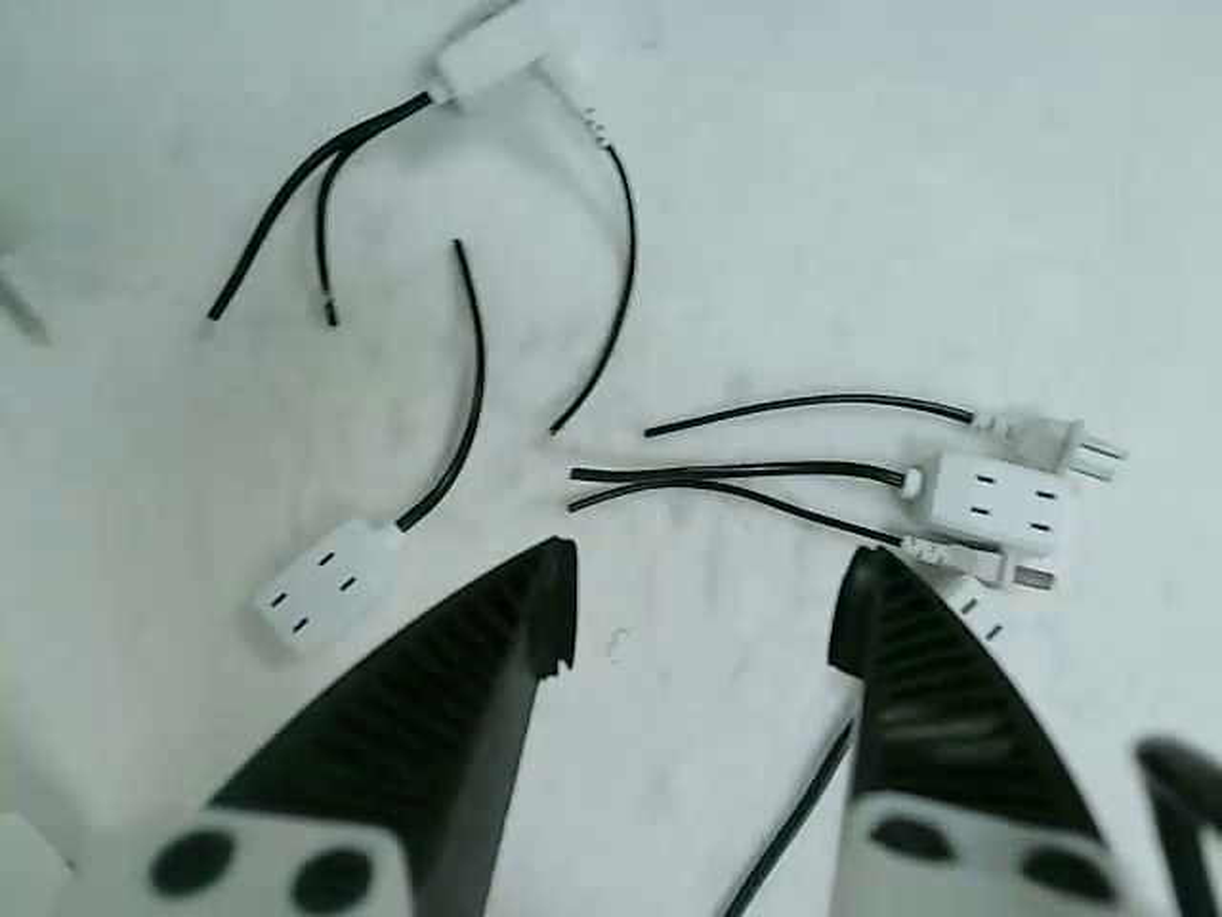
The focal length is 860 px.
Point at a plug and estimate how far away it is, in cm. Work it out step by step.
Location: (329, 591)
Edges: (305, 552), (359, 619)
Size in the image = √((359 − 305)² + (619 − 552)²) = 86 px
Actual size ≈ 3.2 cm
Depth = focal length × actual size ÷ size in the image = 860 × 3.2 ÷ 86 = 32.0 cm
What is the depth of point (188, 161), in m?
0.378
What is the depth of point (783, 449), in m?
0.339
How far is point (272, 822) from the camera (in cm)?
7.6
